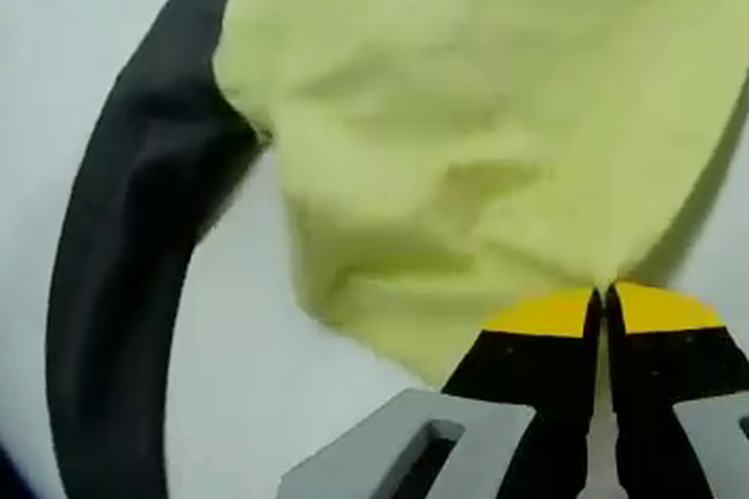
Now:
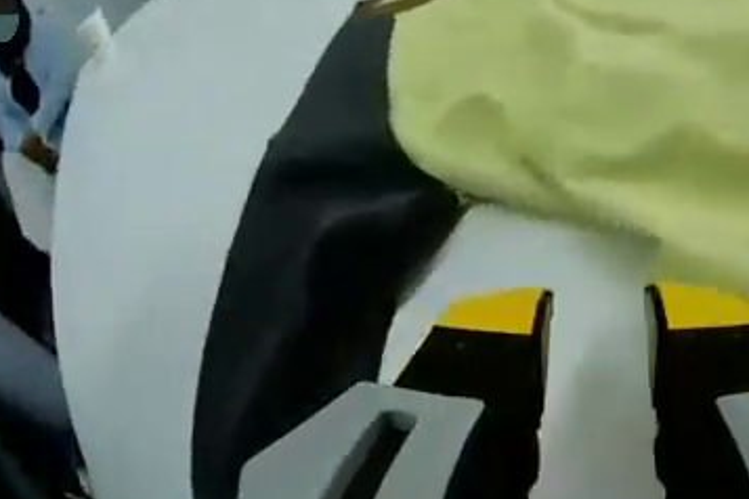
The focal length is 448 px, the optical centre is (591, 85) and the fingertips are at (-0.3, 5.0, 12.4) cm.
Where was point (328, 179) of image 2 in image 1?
[158, 115]
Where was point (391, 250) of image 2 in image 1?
[199, 187]
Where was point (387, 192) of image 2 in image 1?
[203, 130]
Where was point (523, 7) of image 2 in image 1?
out of view
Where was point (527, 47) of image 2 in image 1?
out of view
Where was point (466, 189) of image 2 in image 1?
[267, 128]
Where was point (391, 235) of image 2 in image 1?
[199, 172]
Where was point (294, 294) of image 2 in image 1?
[117, 229]
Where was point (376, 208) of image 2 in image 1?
[191, 145]
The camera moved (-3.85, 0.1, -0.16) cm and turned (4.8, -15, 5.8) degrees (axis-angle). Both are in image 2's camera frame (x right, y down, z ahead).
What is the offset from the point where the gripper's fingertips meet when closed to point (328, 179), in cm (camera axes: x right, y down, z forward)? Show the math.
Match in image 1: (158, 115)
Lens distortion: too large to triangulate
Depth ≈ 19.7 cm
Right of the camera ≈ -13.5 cm
Down from the camera ≈ 4.8 cm
From the fingertips = (right, down, depth) − fingertips = (-13.5, 4.8, 19.7) − (-0.3, 5.0, 12.4) = (-13.2, -0.2, 7.3) cm
Between the fingers? no
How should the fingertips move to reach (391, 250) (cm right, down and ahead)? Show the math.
Match in image 1: (199, 187)
Lens distortion: too large to triangulate
Depth ≈ 16.7 cm
Right of the camera ≈ -8.5 cm
Down from the camera ≈ 7.0 cm
From the fingertips = (right, down, depth) − fingertips = (-8.5, 7.0, 16.7) − (-0.3, 5.0, 12.4) = (-8.2, 2.0, 4.3) cm
Between the fingers? no
